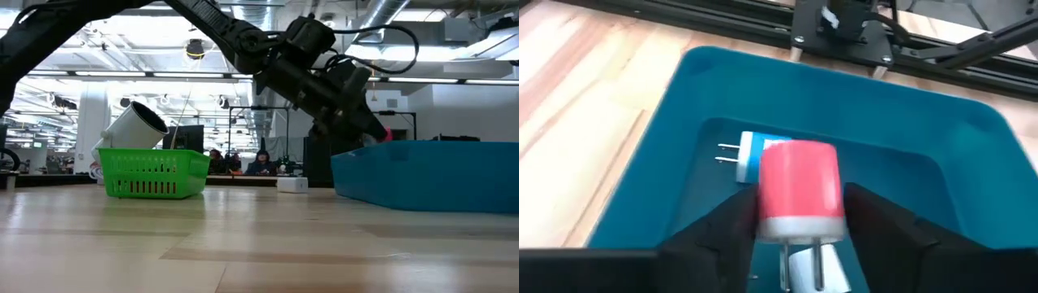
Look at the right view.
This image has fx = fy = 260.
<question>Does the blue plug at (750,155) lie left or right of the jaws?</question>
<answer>The blue plug at (750,155)? left.</answer>
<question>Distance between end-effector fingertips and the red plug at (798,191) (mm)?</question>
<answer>It measures 20 mm.</answer>
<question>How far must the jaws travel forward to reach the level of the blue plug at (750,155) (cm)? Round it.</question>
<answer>8 cm more.</answer>
